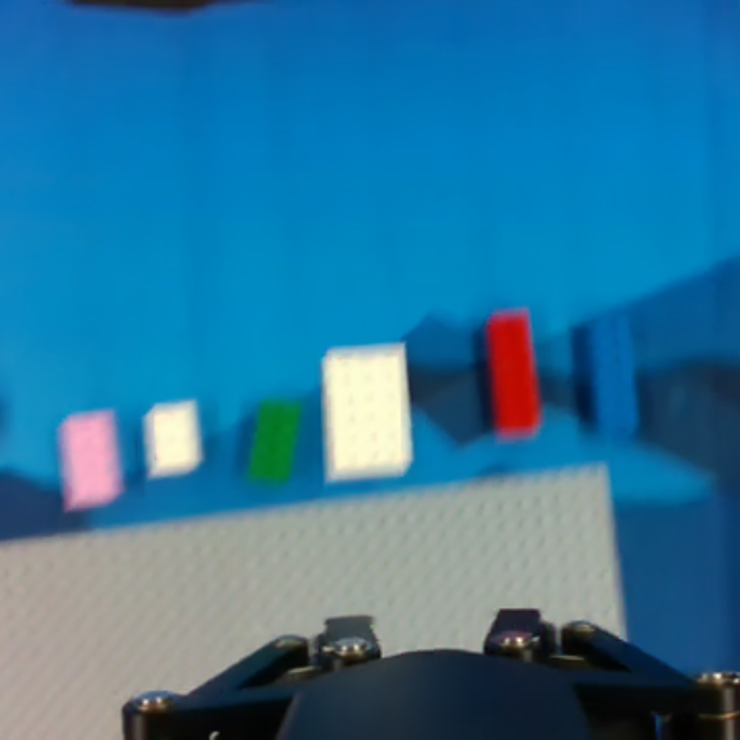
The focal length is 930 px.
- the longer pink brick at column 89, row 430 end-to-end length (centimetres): 4
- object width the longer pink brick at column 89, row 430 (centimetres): 2
